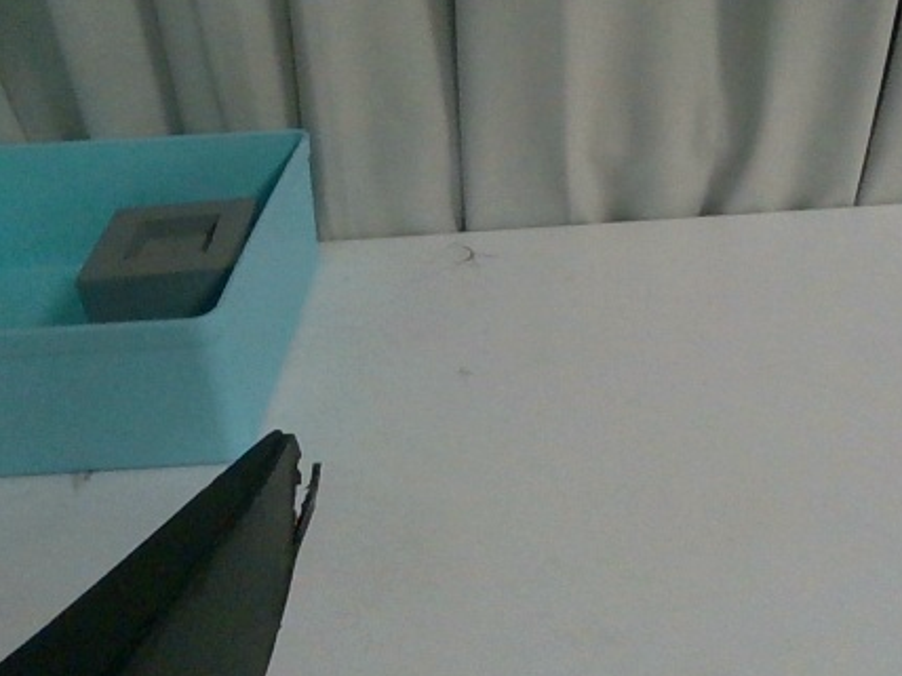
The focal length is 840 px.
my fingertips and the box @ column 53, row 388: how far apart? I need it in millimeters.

Approximately 411 millimeters.

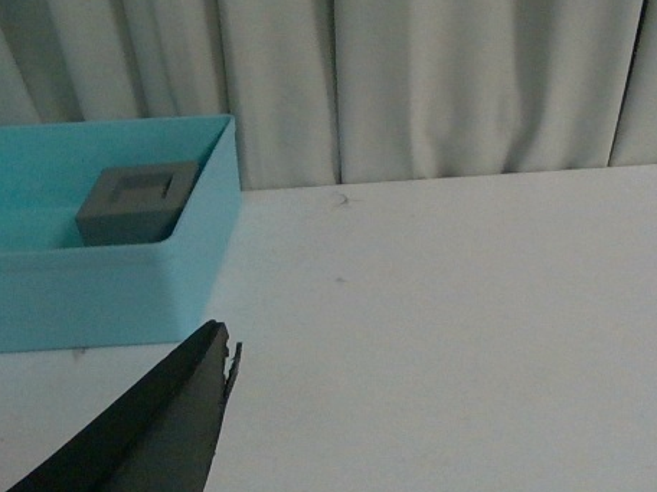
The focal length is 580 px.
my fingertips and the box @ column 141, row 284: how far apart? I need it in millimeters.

Approximately 377 millimeters.

